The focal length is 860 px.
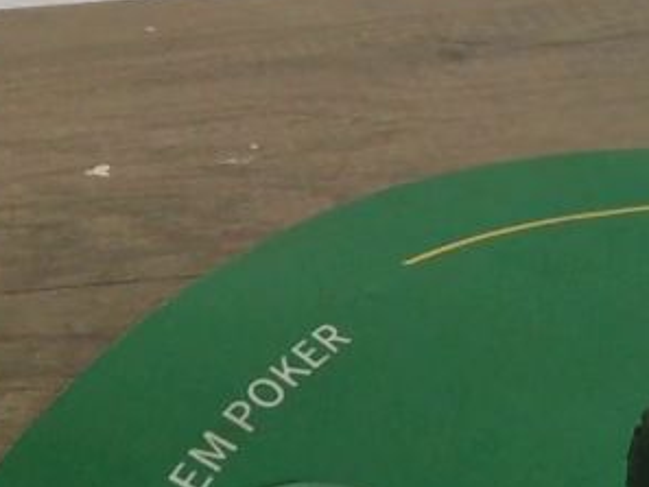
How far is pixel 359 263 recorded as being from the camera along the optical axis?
29.5 cm

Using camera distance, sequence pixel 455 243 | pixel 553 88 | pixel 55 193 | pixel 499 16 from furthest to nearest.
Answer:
pixel 499 16
pixel 553 88
pixel 55 193
pixel 455 243

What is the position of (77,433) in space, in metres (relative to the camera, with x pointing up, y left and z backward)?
(-0.053, 0.069, -0.237)

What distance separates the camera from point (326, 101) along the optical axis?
37.9 cm

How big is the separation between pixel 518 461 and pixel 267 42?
0.256 meters

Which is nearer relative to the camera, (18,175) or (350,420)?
(350,420)

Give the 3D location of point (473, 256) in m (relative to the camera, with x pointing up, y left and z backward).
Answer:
(-0.004, -0.049, -0.298)

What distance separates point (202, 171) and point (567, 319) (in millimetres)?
145

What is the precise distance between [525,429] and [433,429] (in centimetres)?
2.5

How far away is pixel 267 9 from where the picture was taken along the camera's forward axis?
45.2cm

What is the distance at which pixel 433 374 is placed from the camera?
258 millimetres

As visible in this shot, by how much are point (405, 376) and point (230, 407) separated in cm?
5.1

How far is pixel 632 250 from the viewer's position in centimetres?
30.3

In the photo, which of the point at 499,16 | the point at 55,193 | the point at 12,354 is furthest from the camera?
the point at 499,16

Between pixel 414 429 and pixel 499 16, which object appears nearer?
pixel 414 429

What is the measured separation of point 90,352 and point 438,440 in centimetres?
10.6

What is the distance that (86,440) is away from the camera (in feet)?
0.773

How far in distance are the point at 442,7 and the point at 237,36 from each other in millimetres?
112

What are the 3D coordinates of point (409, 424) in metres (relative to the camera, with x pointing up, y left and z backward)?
(-0.049, -0.023, -0.244)

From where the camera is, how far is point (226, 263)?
0.963 feet

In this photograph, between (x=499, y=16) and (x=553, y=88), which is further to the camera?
(x=499, y=16)

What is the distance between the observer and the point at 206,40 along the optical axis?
424 mm

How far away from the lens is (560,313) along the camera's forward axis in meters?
0.279
